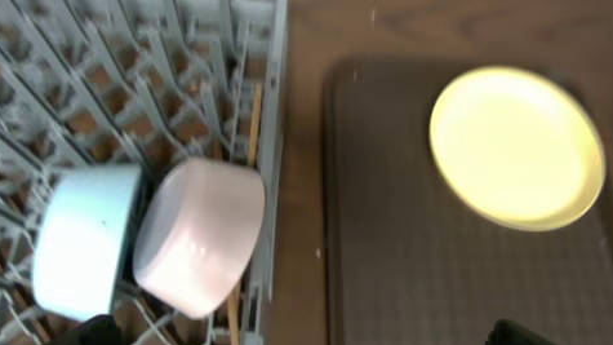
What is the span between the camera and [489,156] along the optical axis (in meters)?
0.444

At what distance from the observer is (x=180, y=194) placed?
10.85 inches

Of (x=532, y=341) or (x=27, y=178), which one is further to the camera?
(x=27, y=178)

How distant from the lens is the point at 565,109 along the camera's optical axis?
461 millimetres

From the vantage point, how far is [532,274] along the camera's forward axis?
39.7cm

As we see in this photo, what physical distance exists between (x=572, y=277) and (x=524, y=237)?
57 mm

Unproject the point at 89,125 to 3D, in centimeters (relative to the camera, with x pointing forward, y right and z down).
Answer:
(41.2, -21.3, -4.6)

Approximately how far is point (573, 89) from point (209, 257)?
0.460 meters

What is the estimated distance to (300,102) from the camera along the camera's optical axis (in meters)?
0.457

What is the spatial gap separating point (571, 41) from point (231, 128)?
437mm

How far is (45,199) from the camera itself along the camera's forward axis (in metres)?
0.368

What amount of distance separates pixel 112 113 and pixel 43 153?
0.240 feet

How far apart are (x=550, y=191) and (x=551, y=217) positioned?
31 millimetres

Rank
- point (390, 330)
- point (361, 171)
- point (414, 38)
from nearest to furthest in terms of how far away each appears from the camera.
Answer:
point (390, 330) < point (361, 171) < point (414, 38)

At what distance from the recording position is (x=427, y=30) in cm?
51.7

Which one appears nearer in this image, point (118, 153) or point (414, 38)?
point (118, 153)

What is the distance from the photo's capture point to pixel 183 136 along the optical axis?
0.418 meters

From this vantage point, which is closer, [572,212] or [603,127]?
[572,212]

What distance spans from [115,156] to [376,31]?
12.82 inches

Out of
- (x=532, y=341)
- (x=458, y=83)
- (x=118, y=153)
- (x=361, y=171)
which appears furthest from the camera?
(x=458, y=83)

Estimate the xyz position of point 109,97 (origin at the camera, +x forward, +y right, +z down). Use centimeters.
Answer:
(42.5, -20.0, -7.5)

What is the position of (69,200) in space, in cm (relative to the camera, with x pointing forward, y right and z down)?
(25.4, -14.6, 1.7)

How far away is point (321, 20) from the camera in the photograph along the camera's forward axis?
1.670 feet
